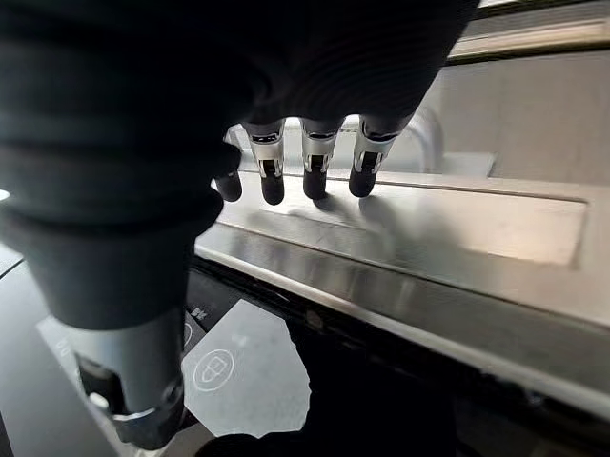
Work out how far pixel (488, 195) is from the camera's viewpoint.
11.8 cm
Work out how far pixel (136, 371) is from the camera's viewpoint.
6.7 cm
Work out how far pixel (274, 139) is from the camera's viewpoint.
12.0 cm
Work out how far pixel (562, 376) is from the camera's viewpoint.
7.0 cm
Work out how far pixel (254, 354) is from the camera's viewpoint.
11.5 cm
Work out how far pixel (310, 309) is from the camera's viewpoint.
11.4 cm
